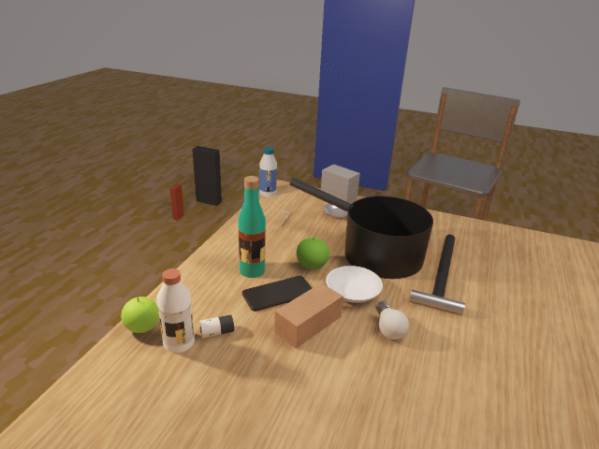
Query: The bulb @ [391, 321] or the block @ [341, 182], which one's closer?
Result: The bulb.
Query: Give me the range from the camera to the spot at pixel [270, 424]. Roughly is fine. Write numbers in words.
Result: Seventy-four centimetres.
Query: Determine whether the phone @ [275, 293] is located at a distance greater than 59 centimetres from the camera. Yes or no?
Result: Yes.
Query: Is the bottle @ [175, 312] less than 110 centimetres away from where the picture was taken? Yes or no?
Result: Yes.
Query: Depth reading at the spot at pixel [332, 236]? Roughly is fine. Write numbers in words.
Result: One hundred twenty-four centimetres.
